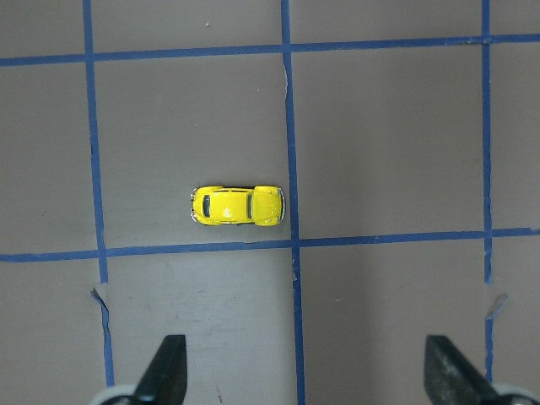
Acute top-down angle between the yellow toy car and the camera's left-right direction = 0 degrees
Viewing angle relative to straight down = 3 degrees
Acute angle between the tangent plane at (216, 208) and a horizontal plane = 5 degrees
